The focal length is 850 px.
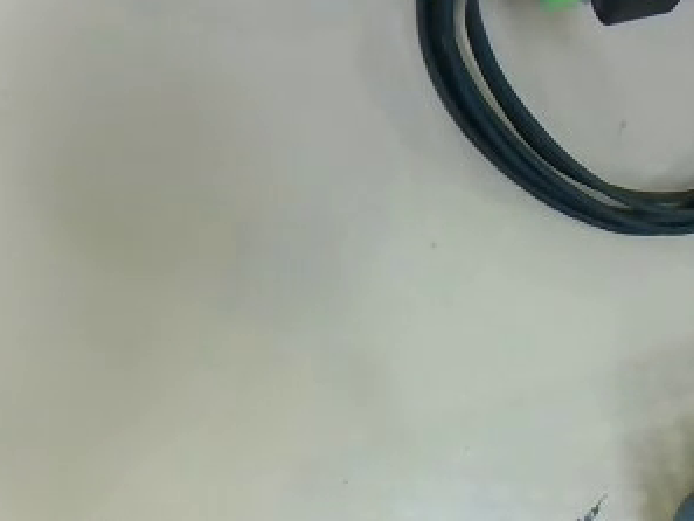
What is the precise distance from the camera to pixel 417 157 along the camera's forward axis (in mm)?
334

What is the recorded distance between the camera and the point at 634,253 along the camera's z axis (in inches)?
13.55

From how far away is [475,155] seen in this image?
0.337 metres

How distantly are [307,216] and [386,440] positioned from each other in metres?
0.093

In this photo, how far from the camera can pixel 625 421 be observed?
34.1 centimetres

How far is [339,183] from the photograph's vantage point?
0.330 metres

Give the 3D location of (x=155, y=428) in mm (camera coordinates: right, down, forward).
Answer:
(-74, 64, 317)

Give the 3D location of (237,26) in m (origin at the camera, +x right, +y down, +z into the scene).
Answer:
(-0.044, -0.094, 0.328)

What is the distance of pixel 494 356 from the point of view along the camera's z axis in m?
0.334

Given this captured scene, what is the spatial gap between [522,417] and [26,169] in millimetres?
221

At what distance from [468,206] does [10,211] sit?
181 mm

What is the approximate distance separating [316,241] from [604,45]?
0.151m

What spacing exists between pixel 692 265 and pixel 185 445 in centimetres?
22.6

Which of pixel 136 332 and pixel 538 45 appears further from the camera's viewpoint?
pixel 538 45

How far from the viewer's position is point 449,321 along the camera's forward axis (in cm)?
33.3

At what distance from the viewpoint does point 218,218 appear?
0.324 meters

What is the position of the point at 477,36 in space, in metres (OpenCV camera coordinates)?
(0.050, -0.087, 0.317)

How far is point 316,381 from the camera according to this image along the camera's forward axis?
32.5 centimetres

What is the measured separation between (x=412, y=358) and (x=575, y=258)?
8.0 centimetres
